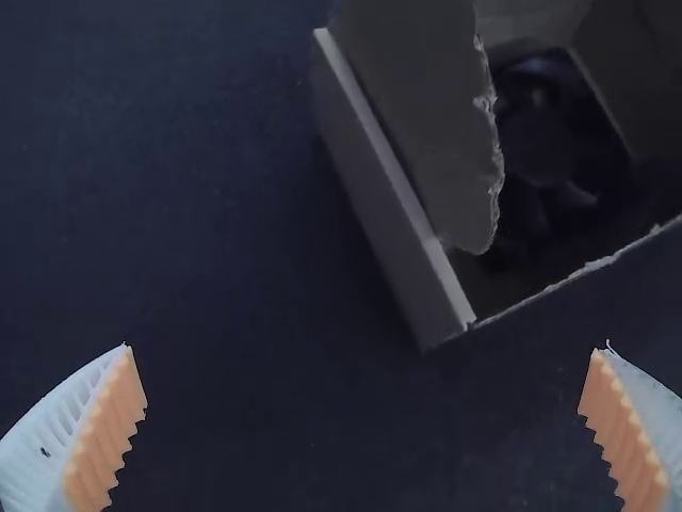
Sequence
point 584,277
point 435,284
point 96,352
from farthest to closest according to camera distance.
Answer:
point 584,277
point 96,352
point 435,284

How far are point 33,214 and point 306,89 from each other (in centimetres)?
17.2

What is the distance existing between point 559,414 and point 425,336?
8.8 centimetres

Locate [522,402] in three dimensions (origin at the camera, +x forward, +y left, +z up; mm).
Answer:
(281, -78, -68)

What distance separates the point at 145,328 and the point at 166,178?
3.11 inches

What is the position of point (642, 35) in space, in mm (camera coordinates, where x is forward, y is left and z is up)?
(266, -151, 127)

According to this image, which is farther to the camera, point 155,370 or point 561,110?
point 561,110

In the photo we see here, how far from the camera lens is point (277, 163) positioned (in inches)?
11.71

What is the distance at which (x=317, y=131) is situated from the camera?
0.986 feet

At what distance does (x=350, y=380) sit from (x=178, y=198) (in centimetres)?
12.7

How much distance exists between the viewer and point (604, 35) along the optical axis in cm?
29.5

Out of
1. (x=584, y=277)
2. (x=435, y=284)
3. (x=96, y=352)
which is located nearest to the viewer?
(x=435, y=284)

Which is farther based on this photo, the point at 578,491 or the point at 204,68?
the point at 204,68

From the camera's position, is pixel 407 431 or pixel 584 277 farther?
pixel 584 277

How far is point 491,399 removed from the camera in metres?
0.280

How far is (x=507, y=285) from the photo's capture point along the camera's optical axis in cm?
29.0

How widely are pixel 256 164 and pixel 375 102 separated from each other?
0.345 ft

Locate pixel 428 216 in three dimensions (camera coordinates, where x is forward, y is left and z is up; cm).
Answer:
(21.5, -2.3, 1.9)

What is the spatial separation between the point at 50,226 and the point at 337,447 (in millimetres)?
195

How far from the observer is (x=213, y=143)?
0.976ft

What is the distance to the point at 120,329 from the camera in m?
0.273

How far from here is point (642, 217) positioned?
29.9cm

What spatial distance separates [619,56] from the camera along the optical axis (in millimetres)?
293
